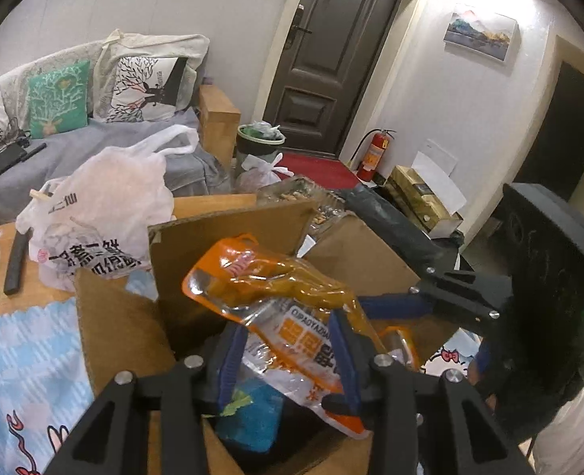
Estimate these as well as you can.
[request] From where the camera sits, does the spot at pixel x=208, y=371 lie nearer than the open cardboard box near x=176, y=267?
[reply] Yep
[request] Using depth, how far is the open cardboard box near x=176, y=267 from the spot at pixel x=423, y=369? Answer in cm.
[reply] 36.3 centimetres
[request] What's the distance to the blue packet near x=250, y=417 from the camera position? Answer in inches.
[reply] 5.3 inches
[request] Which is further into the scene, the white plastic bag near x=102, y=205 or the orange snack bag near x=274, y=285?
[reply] The white plastic bag
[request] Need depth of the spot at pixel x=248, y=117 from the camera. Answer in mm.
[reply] 1501 millimetres
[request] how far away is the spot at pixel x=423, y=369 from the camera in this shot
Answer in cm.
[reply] 29.7 centimetres
